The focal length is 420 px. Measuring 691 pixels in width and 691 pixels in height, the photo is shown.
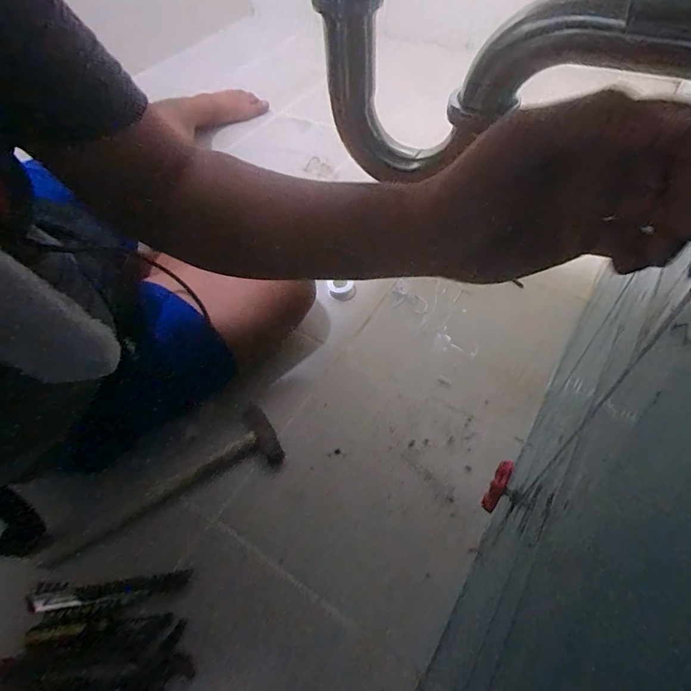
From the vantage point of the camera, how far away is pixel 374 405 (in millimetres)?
639

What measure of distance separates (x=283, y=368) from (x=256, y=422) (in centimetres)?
10.0

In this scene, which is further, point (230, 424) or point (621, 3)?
point (230, 424)

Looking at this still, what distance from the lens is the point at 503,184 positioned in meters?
0.225

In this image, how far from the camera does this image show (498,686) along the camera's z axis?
15.99 inches

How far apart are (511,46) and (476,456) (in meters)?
0.480

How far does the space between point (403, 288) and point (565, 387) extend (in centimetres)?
32.3

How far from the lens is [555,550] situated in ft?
1.658

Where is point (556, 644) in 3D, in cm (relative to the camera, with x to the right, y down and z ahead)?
(22.2, 31.4, 44.4)

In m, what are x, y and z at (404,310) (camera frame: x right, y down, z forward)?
(0.105, -0.062, 0.757)

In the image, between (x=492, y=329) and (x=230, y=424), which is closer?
(x=230, y=424)

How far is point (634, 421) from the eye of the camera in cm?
53.5

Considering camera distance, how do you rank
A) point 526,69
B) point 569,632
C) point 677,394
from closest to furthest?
point 526,69 → point 569,632 → point 677,394

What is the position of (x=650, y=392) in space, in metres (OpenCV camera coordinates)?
(0.382, 0.059, 0.532)

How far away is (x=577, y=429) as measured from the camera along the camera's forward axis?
56.6 cm

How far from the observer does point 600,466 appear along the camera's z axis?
536 mm

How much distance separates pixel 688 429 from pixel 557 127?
47.4 cm

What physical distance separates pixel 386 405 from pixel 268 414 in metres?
0.176

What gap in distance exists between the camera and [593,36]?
20.3 centimetres

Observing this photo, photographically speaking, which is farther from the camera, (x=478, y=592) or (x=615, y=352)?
(x=615, y=352)

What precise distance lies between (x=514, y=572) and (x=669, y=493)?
0.199 metres

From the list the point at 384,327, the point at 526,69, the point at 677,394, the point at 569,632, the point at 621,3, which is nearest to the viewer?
the point at 621,3

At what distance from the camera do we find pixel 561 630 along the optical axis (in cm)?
45.3
